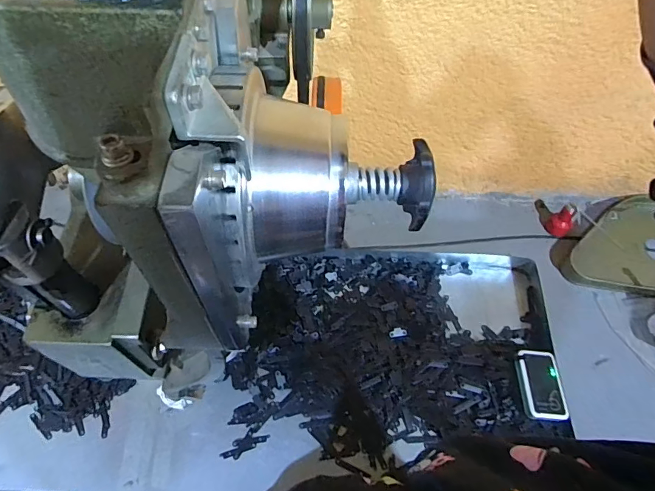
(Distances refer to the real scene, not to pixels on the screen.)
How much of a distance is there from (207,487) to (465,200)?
5.114 ft

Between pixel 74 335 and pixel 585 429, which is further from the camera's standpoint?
pixel 585 429

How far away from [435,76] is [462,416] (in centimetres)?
108.2

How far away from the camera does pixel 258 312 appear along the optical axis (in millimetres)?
745

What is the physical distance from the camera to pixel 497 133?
162.8 centimetres

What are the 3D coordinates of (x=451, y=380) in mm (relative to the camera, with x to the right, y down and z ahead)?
(194, 212, 702)

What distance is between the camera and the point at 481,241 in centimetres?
191.9

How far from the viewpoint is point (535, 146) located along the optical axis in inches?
66.34

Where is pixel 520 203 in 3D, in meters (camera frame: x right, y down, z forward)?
(0.803, -0.176, 1.878)

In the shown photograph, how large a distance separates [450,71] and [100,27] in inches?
55.42

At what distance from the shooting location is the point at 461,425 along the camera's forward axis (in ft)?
2.197

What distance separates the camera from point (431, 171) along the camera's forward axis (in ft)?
0.995

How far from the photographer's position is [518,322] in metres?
0.767

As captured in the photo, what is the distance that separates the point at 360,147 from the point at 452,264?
0.975m

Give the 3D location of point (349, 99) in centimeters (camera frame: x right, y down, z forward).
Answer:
(7.3, -49.0, 148.9)

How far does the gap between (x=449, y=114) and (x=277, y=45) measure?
109.7 cm

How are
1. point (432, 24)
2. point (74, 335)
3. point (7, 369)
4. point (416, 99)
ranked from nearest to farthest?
1. point (74, 335)
2. point (7, 369)
3. point (432, 24)
4. point (416, 99)

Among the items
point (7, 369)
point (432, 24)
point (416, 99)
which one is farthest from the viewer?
point (416, 99)

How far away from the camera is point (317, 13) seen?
560 millimetres

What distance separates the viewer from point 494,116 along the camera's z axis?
156.6cm

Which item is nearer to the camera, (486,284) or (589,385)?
(486,284)

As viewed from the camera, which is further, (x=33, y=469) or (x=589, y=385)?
(x=589, y=385)

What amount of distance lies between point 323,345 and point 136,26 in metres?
0.619
